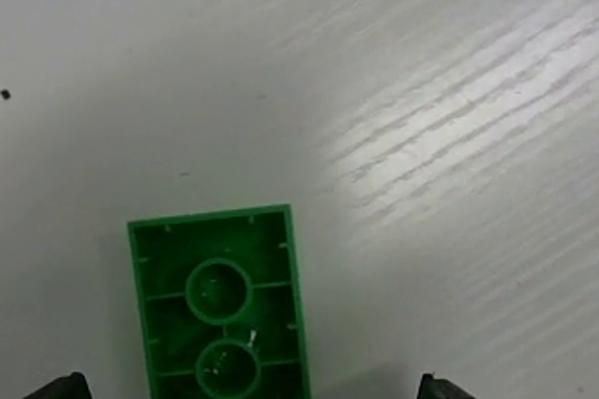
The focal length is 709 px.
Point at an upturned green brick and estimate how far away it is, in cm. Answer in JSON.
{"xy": [219, 330], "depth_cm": 14.2}
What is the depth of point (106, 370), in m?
0.16
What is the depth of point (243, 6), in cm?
14.7
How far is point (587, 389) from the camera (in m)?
0.16
